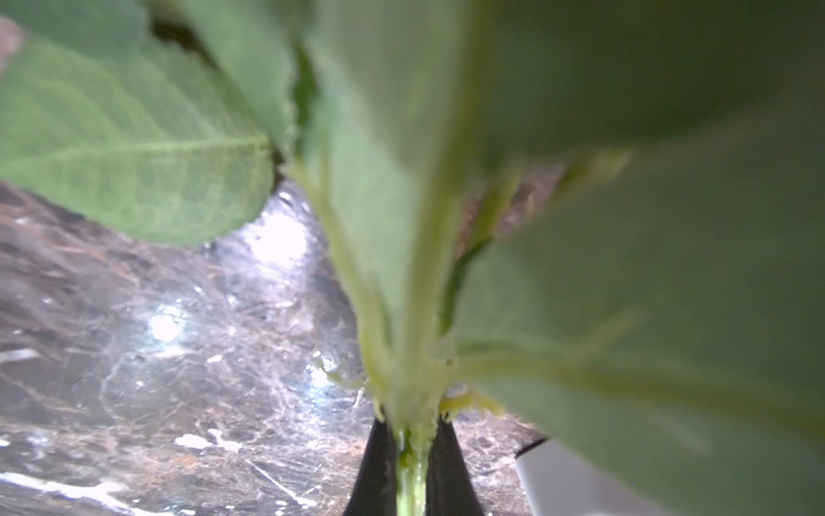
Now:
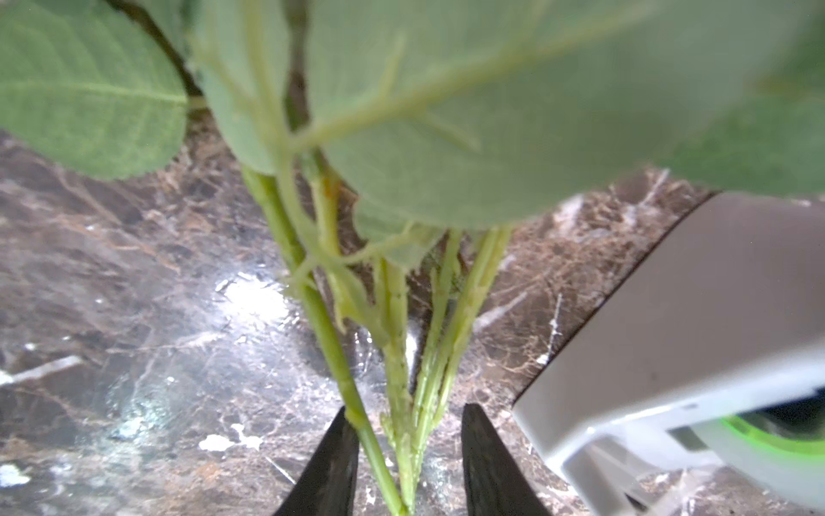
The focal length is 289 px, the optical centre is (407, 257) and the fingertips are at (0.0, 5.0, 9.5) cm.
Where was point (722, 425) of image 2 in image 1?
out of view
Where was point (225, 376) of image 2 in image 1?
[199, 388]
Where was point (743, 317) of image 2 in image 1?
out of view
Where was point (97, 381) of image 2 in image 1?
[60, 374]
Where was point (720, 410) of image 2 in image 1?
out of view
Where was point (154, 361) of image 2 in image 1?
[120, 366]
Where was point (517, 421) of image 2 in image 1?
[517, 469]
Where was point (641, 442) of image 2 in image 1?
out of view
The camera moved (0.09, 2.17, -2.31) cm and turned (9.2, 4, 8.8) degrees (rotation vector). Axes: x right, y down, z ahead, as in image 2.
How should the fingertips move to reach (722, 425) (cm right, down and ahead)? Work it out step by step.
In image 1: out of view, so can't triangulate
Depth by eye ≈ 8.6 cm
Right of the camera ≈ 9.4 cm
Down from the camera ≈ 4.7 cm
From the fingertips = (right, down, depth) - fingertips = (9.4, 4.7, 8.6) - (0.0, 5.0, 9.5) = (9.4, -0.3, -0.9) cm
Between the fingers? no
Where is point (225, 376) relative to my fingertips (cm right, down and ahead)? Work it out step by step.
In image 1: (199, 388)
Lens distortion: small
Without the rotation = (199, 388) rotated by (-9.2, -4, -8.8) degrees = (172, 497)
Parallax in y = 497 - 376 = 121 px
Pixels from centre = 497 - 257 = 240 px
Depth = (focal length · move down - pixels from centre · move ahead) / parallax = (289 · 2.17 - 240 · (-2.31)) / 121 = (627.13 - (-554.4)) / 121 = 1181.53 / 121 = 9.8 cm
Right of the camera ≈ -6.2 cm
Down from the camera ≈ 3.7 cm
From the fingertips = (right, down, depth) - fingertips = (-6.2, 3.7, 9.8) - (0.0, 5.0, 9.5) = (-6.2, -1.3, 0.3) cm
Between the fingers? no
